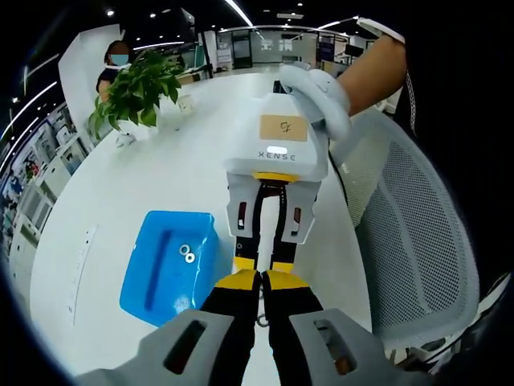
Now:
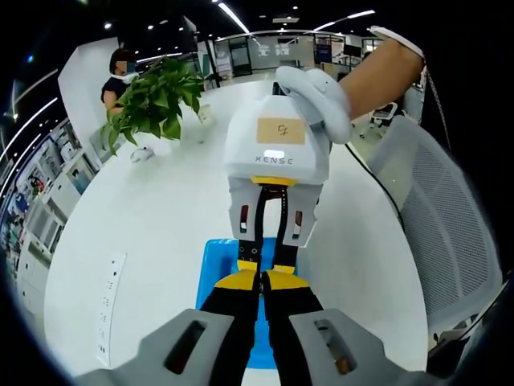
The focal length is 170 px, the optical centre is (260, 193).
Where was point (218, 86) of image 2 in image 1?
[210, 77]
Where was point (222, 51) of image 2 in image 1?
[225, 42]
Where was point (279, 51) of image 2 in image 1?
[282, 46]
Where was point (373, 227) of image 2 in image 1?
[316, 220]
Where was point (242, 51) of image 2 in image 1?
[245, 43]
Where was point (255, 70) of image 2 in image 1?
[256, 63]
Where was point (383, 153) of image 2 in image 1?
[346, 145]
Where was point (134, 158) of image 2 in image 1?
[118, 143]
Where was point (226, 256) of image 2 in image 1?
[165, 230]
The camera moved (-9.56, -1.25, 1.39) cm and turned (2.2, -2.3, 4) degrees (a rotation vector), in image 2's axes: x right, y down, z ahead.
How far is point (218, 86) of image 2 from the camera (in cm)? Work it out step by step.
In image 1: (210, 77)
Lens distortion: too large to triangulate
Depth by eye ~ 146.2 cm
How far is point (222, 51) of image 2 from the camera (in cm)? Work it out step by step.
In image 1: (225, 42)
Lens distortion: too large to triangulate
Depth by eye ~ 406.4 cm
